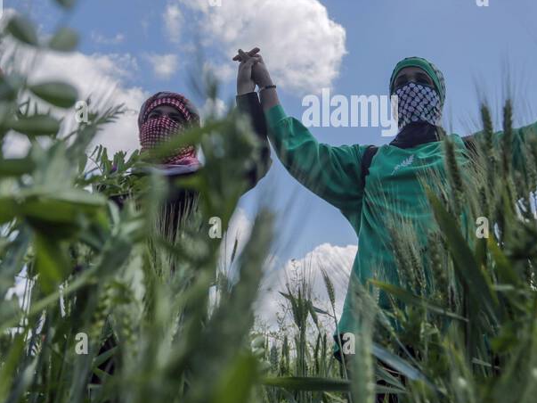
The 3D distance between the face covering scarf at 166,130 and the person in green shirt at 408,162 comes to 0.85 meters.
